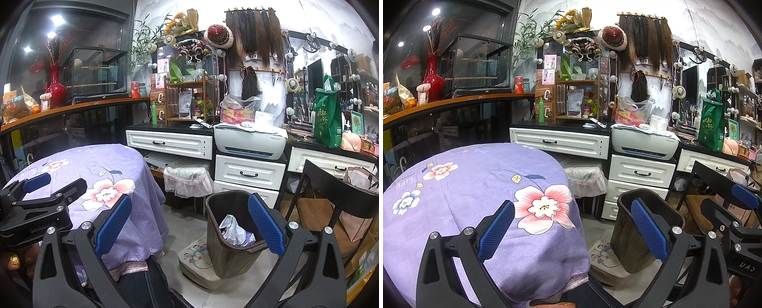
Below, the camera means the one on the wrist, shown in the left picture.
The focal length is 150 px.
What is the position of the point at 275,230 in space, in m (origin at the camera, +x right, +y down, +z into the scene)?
(0.051, 0.046, 0.067)

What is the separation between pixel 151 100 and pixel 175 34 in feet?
2.294

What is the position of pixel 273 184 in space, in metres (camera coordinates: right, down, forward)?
(0.496, 0.188, 0.749)

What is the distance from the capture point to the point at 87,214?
0.233 m

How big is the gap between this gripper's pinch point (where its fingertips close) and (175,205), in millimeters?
1219

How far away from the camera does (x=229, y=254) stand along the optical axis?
0.350m

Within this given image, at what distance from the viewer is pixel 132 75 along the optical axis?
1.454 meters

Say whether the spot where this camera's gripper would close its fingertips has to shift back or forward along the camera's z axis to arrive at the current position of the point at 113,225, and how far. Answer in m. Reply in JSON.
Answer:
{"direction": "back", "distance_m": 0.049}

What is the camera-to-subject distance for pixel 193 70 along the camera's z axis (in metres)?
1.115

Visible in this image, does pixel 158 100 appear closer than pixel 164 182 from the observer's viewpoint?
No

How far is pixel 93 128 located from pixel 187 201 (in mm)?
1490

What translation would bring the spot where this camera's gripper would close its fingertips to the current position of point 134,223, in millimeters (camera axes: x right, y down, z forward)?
(-148, 151, 204)

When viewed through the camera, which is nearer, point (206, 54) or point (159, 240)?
point (159, 240)

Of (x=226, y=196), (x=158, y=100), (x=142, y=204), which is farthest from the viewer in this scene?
(x=158, y=100)

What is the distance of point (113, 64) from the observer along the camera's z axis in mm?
1314

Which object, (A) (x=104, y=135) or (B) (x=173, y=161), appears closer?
(B) (x=173, y=161)

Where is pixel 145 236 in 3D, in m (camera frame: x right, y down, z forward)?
(-0.127, 0.239, 0.353)

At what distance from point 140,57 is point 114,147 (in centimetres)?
122.6

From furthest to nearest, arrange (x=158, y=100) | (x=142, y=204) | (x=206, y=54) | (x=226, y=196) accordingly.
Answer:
(x=158, y=100), (x=206, y=54), (x=226, y=196), (x=142, y=204)

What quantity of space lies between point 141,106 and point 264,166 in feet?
4.670

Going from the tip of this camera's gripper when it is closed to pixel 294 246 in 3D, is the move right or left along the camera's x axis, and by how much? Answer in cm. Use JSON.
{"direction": "right", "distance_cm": 5.0}

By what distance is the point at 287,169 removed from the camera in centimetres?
69.8

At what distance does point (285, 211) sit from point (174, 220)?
877mm

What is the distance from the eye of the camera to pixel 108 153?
606mm

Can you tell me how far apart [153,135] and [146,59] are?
3.171ft

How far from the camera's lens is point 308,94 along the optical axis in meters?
0.743

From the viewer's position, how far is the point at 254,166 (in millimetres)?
776
